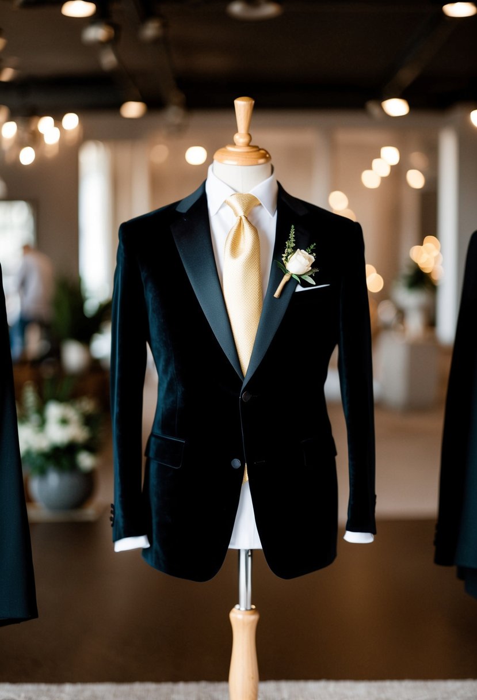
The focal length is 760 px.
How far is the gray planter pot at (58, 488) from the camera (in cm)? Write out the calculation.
Opposite edges: (28, 489), (94, 490)
Physical span ≈ 35.5 cm
Apparent span = √((94 − 28)² + (490 − 489)²) = 66 px
Distance = focal length × physical span ÷ apparent span = 760 × 35.5 ÷ 66 = 408.8 cm
